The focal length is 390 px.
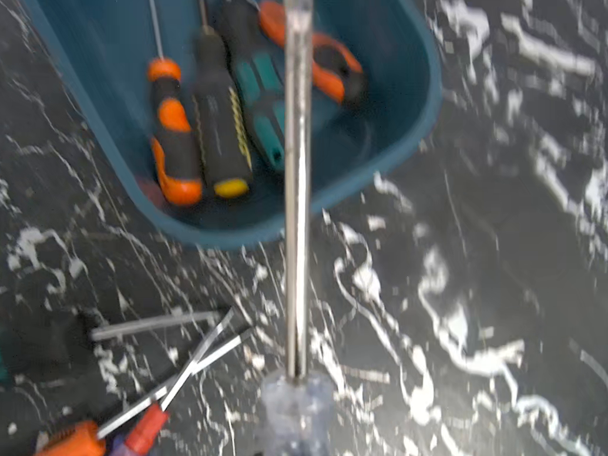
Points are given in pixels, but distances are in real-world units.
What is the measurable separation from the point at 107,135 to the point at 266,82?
0.297 feet

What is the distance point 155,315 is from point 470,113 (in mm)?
236

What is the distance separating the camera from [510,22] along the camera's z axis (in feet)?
0.958

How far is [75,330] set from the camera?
0.685ft

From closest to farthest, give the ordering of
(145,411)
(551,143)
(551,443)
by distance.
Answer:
(145,411), (551,443), (551,143)

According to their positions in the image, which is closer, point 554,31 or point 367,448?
point 367,448

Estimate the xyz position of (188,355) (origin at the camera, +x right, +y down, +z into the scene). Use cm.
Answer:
(-6.6, 6.9, 22.1)

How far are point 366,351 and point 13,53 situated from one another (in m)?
0.273

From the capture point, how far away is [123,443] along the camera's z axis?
0.194 metres

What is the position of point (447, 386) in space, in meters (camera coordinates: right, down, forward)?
(0.087, 0.090, 0.234)

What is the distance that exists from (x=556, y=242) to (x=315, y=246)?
161 mm

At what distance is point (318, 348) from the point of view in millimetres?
230

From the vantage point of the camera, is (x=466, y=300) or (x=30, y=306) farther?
(x=466, y=300)

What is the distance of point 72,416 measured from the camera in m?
0.208

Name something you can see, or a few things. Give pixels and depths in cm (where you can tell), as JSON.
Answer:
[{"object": "teal storage box", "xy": [410, 114]}, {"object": "desktop", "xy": [571, 308], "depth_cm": 25.3}]

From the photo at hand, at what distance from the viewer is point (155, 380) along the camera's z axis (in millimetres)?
217

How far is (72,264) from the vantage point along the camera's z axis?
0.738 feet

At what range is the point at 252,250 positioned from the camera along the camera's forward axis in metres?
0.238
